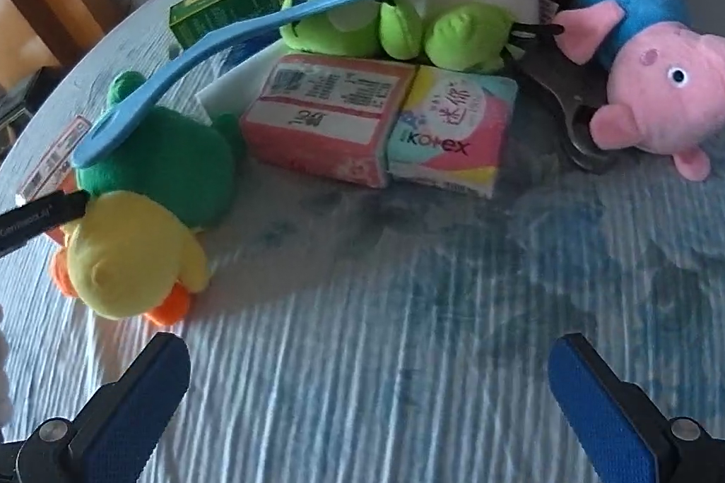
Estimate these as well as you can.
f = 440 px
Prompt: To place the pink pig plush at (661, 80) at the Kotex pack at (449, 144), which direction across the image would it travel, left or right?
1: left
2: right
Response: 1

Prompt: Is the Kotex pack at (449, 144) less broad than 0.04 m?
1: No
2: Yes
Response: 1

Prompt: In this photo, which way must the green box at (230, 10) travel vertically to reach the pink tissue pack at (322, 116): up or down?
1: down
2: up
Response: 1

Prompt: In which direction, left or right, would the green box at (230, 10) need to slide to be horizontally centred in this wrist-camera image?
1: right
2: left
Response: 1

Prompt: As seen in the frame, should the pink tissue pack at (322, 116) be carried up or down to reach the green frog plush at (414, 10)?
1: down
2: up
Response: 2

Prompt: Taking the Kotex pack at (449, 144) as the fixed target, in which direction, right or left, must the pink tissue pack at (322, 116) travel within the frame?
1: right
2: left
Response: 1

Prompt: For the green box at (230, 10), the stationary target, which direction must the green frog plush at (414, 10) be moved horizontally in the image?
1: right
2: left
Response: 2

